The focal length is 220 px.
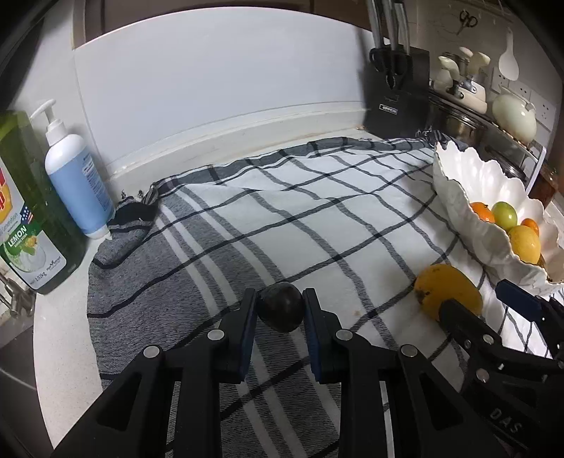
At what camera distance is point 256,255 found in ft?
0.626

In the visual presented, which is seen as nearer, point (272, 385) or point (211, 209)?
point (272, 385)

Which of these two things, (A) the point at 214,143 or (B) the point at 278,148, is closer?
(A) the point at 214,143

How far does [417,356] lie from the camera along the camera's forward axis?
0.182 ft

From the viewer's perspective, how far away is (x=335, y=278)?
17.3 centimetres

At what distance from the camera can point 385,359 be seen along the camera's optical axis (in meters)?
0.062

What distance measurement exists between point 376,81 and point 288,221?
379mm

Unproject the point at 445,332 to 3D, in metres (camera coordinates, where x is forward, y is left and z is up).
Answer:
(0.129, -0.137, -0.077)

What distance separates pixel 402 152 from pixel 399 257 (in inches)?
10.78

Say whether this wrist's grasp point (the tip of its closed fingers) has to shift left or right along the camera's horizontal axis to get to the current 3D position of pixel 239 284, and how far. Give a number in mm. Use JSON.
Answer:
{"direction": "left", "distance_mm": 32}

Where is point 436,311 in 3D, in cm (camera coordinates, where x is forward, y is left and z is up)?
(12.6, -11.8, -5.4)

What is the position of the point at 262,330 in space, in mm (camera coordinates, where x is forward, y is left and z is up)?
(145, 12, -65)

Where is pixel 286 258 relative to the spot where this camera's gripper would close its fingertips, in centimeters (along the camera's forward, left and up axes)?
(5.8, -0.6, 1.8)

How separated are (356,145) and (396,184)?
102mm

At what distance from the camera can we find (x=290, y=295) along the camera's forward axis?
11.0 centimetres

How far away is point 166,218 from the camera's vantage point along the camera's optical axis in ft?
0.750

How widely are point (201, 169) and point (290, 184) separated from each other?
125mm

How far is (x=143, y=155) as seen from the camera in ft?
0.810

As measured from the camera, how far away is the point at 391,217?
0.222m

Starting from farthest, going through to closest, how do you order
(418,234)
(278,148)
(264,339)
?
1. (278,148)
2. (418,234)
3. (264,339)

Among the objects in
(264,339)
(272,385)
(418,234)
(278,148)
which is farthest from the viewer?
(278,148)

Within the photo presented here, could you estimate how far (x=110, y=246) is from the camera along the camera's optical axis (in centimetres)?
17.6

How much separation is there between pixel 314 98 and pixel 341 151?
0.435ft

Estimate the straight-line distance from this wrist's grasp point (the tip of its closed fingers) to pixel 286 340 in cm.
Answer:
3.7

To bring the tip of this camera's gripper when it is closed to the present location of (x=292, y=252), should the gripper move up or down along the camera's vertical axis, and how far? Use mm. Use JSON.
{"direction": "up", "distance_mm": 23}

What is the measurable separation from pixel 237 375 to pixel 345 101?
1.633 feet

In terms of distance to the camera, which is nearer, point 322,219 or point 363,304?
point 363,304
